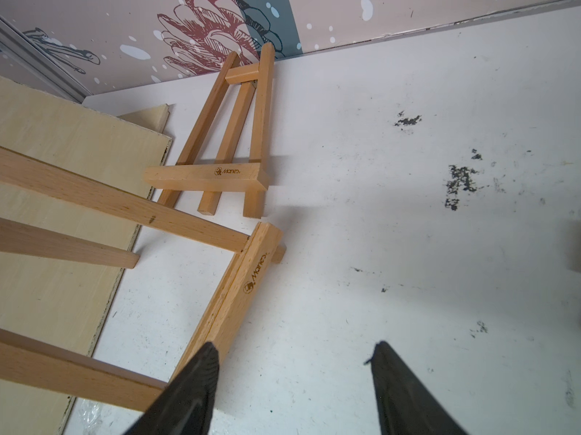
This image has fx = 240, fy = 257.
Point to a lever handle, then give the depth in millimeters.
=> No lever handle in view, so I can't say.
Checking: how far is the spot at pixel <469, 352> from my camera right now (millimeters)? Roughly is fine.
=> 189 mm.
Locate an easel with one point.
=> <246, 286>
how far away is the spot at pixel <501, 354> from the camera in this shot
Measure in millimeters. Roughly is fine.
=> 182 mm.
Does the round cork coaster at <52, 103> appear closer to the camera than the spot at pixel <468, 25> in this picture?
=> I don't see any round cork coaster in this image.
